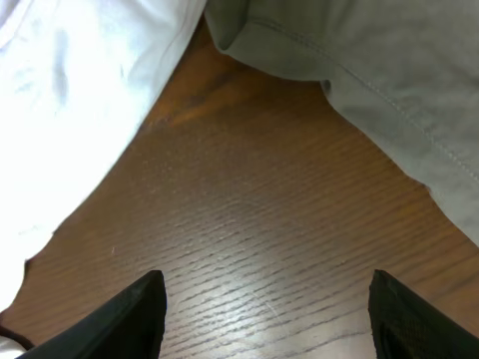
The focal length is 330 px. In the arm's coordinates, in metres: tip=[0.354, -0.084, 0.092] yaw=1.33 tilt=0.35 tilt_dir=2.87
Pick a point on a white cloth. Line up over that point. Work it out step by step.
White cloth: at (62, 64)
Where the gripper would land: (265, 221)
Offset right in the image ≈ -0.117 m
Offset up in the image ≈ 0.092 m
Image right, in the arm's axes = (cos(yaw), sin(yaw)) = (cos(1.33), sin(1.33)) = (0.238, 0.971)
Image up, in the arm's axes = (-sin(yaw), cos(yaw)) = (-0.971, 0.238)
Move = offset right × image right + offset up × image up = -0.117 × (0.238, 0.971) + 0.092 × (-0.971, 0.238) = (-0.117, -0.092) m
New position = tip + move = (0.354, -0.084) + (-0.117, -0.092) = (0.237, -0.176) m
Distance to move = √((-0.117)² + (-0.092)²) = 0.149 m
Lined up to begin with (within 0.02 m)? 0.149 ≥ 0.02, so no
